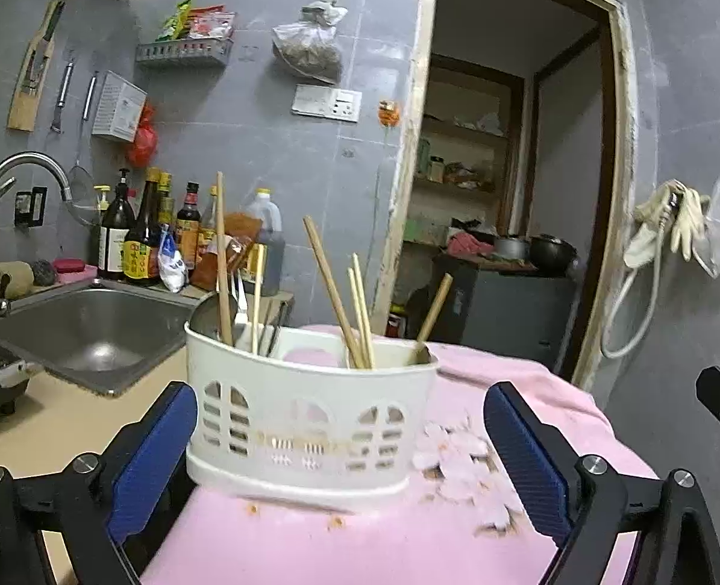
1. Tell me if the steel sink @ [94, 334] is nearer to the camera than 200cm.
yes
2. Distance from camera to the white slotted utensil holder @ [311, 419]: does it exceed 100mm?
yes
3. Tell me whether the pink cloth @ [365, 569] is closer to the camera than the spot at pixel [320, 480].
yes
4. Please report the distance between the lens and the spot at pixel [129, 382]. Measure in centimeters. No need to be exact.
35cm
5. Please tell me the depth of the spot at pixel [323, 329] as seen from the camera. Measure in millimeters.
631mm
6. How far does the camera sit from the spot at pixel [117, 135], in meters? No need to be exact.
0.69m
